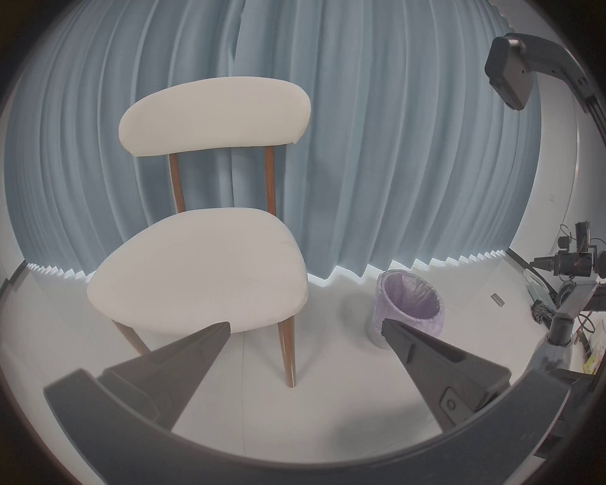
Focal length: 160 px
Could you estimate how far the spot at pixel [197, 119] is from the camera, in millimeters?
The spot at pixel [197, 119] sits about 290 millimeters away.

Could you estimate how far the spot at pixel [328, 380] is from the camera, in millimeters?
The spot at pixel [328, 380] sits about 437 millimeters away.

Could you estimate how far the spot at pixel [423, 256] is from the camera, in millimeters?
The spot at pixel [423, 256] sits about 955 millimeters away.

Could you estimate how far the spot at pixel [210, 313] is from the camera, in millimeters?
The spot at pixel [210, 313] sits about 170 millimeters away.

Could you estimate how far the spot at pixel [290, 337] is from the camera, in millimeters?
The spot at pixel [290, 337] sits about 267 millimeters away.

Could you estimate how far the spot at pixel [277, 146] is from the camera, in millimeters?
The spot at pixel [277, 146] sits about 457 millimeters away.

